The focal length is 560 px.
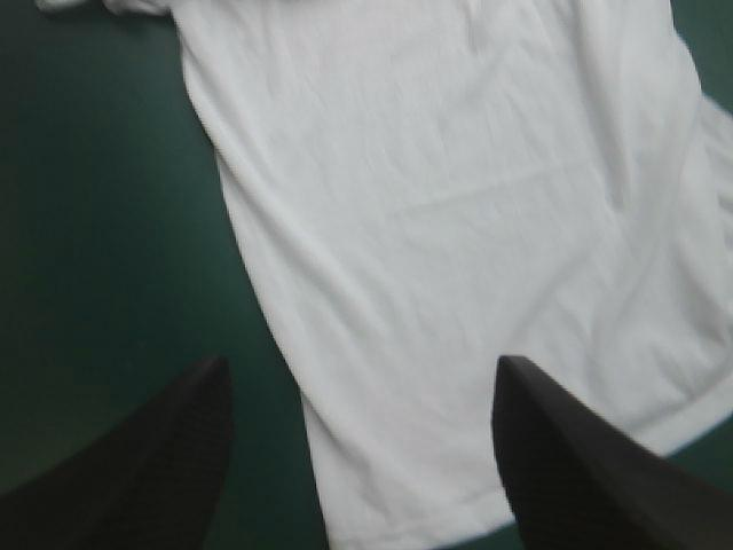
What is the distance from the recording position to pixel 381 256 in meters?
0.35

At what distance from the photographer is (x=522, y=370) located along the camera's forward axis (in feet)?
0.35

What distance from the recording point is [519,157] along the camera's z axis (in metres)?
0.38

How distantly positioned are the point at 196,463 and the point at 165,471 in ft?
0.04

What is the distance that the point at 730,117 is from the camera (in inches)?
15.80

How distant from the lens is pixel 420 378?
1.114ft

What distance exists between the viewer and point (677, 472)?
0.08 meters

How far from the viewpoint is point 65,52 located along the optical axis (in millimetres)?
363

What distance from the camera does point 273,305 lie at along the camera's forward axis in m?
0.34

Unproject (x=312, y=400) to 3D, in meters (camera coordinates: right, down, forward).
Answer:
(-0.029, 0.090, 0.331)

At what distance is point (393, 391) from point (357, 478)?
0.05 meters

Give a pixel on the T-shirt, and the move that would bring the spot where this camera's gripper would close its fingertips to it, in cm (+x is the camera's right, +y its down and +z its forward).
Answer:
(457,228), offset (6.0, -4.3, 24.4)

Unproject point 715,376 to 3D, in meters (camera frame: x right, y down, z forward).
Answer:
(0.225, 0.082, 0.364)

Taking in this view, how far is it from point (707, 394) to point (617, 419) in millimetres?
63

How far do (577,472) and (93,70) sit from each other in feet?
1.23
